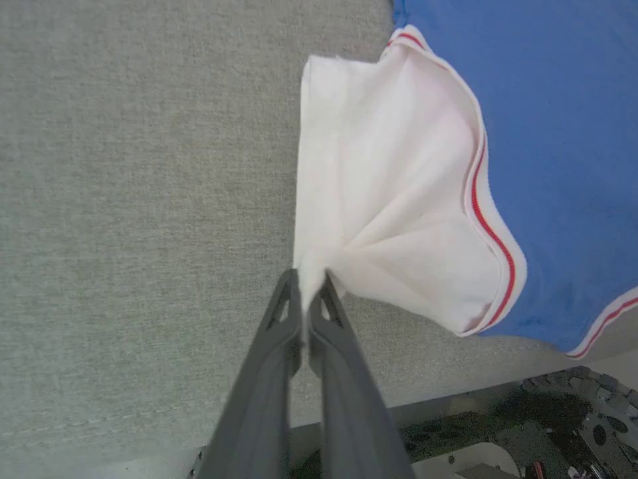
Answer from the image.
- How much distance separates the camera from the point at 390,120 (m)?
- I'd estimate 0.140 m.
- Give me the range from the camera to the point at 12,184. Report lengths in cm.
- Somewhere near 11.4 cm.
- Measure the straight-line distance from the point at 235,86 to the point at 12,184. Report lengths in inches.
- About 3.6 in, straight-line.
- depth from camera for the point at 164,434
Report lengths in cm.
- 13.1 cm, roughly.
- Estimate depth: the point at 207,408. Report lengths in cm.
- Looks like 13.4 cm.
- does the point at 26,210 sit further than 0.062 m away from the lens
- Yes
